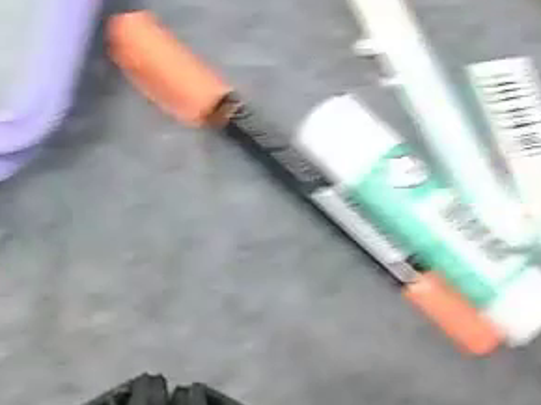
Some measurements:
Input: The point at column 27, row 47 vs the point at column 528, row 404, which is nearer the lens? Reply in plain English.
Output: It's the point at column 528, row 404.
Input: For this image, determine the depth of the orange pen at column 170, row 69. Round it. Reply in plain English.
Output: Its depth is about 0.24 metres.
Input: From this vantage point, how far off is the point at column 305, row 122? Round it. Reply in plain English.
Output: The depth is 0.25 metres.
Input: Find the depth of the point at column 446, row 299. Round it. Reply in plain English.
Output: Around 0.22 metres.
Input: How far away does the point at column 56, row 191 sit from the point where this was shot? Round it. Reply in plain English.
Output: It's 0.24 metres away.
